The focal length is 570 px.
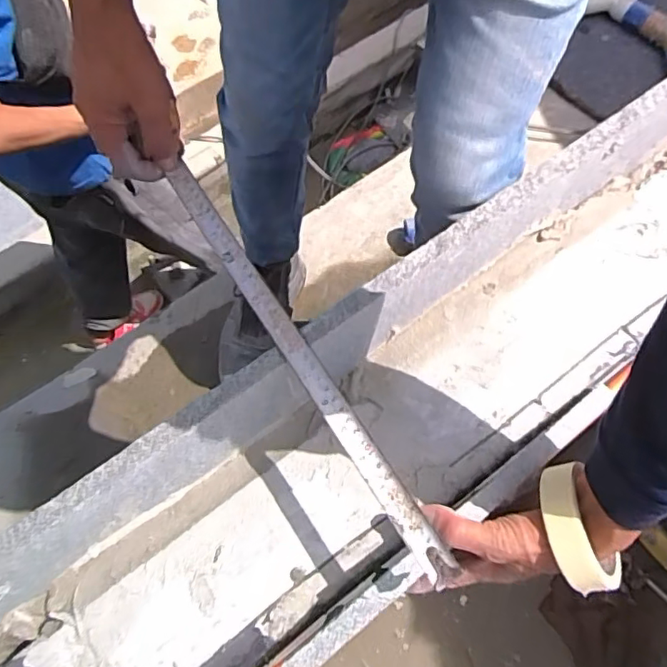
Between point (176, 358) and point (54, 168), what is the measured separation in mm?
460

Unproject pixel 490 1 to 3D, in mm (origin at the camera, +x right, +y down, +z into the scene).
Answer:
(118, -250, 426)

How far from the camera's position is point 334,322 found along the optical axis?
18.01 inches

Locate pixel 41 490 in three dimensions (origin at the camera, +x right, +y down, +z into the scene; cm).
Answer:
(-49.4, 26.5, 95.9)

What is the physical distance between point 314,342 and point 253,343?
1.687ft

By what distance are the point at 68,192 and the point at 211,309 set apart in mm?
406

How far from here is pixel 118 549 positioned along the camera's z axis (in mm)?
498

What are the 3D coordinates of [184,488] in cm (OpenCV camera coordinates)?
(-13.4, 14.0, 51.1)

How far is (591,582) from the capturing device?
405 mm

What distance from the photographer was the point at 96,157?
113.9 cm

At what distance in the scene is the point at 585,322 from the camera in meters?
0.559

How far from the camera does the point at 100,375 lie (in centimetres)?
103.4

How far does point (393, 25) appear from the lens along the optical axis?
7.270ft

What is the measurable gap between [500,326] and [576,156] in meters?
0.170

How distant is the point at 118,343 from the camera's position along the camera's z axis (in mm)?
1067

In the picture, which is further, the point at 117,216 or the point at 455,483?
the point at 117,216

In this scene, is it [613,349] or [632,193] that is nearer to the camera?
[613,349]

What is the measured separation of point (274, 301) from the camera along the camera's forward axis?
18.42 inches

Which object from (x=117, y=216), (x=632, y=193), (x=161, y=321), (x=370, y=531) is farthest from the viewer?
(x=117, y=216)

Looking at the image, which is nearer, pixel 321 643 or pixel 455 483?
pixel 321 643

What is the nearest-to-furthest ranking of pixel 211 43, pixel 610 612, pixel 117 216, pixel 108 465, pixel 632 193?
pixel 108 465
pixel 632 193
pixel 117 216
pixel 610 612
pixel 211 43

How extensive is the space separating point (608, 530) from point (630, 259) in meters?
0.313

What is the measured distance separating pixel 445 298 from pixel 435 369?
7.6 centimetres
